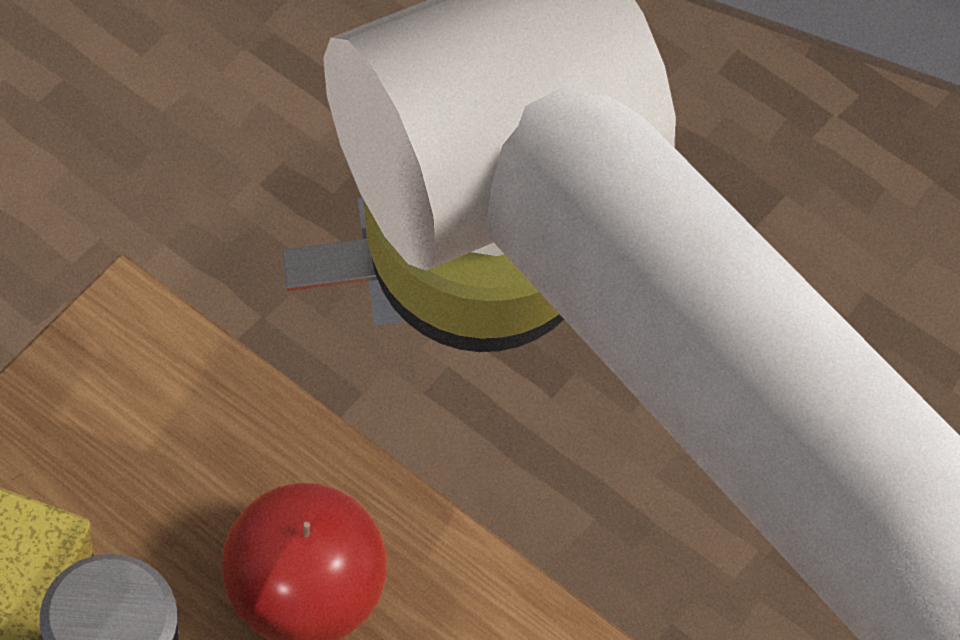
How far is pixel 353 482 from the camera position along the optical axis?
1.27 meters

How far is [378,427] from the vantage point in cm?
216.5

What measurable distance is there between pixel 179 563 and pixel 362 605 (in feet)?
0.32

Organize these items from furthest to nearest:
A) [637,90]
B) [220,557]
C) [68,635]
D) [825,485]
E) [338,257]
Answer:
1. [220,557]
2. [68,635]
3. [338,257]
4. [637,90]
5. [825,485]

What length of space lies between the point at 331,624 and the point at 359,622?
1.8 cm

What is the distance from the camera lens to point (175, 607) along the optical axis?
1.09 meters

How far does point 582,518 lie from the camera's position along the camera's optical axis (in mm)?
2142

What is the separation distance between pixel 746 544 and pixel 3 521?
3.370 feet

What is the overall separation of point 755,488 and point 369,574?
583mm

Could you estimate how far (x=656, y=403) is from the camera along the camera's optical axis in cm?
64.2

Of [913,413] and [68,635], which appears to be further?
[68,635]

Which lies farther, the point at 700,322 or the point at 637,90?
the point at 637,90

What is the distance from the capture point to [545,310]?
2.611 feet

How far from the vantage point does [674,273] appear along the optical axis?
63.7cm

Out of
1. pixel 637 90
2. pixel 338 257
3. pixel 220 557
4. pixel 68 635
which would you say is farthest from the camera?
pixel 220 557

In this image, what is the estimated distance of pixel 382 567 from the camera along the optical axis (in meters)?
1.20

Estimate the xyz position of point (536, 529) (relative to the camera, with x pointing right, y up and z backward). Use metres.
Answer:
(0.043, -0.159, -2.135)

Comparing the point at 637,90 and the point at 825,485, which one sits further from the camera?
the point at 637,90

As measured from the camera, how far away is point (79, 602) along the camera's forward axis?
1085mm

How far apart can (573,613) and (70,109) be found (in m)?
1.14

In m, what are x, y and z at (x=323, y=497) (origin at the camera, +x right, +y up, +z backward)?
(-0.067, -0.076, -1.196)

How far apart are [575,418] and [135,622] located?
1119 millimetres

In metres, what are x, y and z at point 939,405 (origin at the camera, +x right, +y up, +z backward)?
(0.362, -0.067, -2.212)
